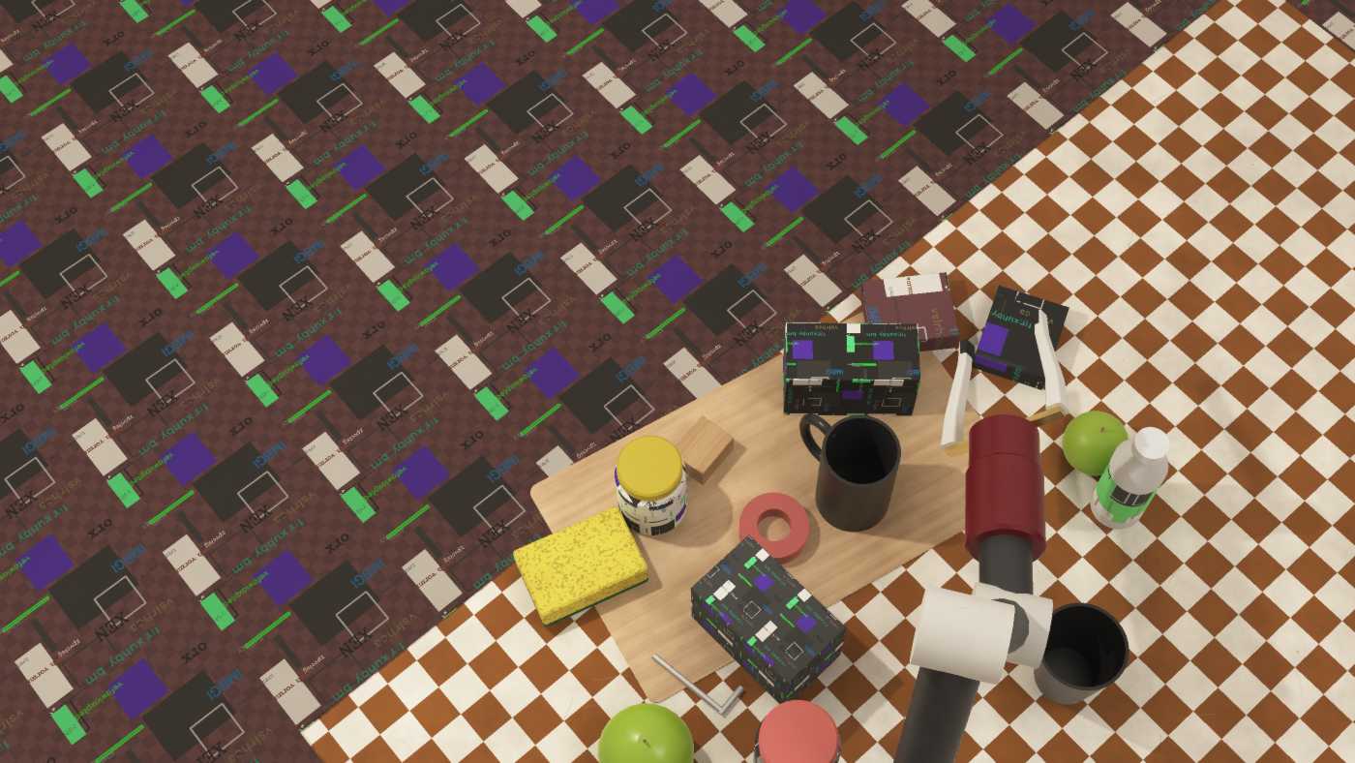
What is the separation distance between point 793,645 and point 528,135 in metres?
1.555

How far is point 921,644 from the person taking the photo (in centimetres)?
110.8

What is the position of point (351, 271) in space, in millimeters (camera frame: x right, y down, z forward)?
(-523, -176, 2696)

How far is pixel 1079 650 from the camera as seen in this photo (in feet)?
4.919

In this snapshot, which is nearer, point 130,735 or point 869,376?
point 869,376

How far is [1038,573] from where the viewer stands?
1541 mm

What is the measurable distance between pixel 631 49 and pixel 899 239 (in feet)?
1.906

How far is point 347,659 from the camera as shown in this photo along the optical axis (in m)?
2.413

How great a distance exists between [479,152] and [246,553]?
77.0 centimetres

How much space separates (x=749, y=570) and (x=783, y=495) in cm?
11.9

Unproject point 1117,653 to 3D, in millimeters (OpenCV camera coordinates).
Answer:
(377, 232, 1437)

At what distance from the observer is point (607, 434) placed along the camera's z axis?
2561mm

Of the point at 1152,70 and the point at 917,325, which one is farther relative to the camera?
the point at 1152,70

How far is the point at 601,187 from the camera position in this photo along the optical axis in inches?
108.56

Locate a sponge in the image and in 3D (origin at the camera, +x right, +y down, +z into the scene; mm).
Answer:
(581,565), at (-87, 166, 1513)

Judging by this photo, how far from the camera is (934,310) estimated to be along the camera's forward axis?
163.1 cm

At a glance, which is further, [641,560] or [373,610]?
[373,610]

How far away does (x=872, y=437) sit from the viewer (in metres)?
1.521

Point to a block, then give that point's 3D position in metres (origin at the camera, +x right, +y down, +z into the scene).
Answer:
(705, 449), at (0.026, 0.064, 1.570)
